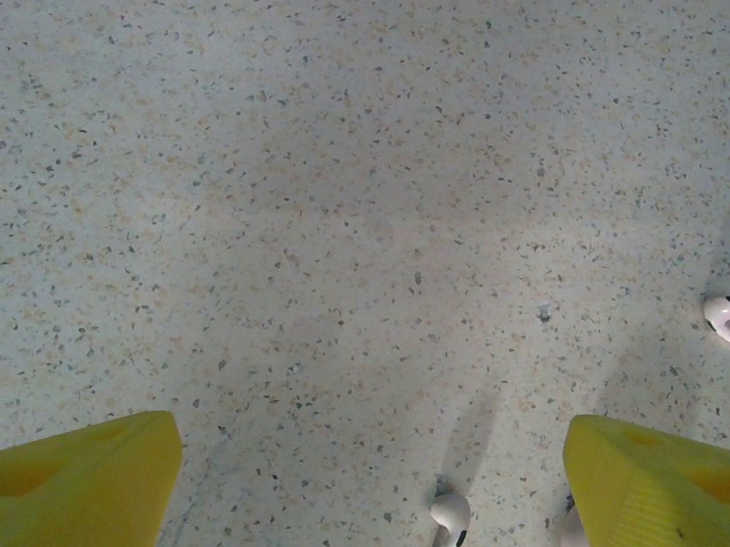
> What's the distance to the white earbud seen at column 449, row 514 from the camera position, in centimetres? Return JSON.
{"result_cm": 18}
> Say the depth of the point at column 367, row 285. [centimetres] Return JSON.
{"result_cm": 20}
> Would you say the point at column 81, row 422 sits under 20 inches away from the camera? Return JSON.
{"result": true}
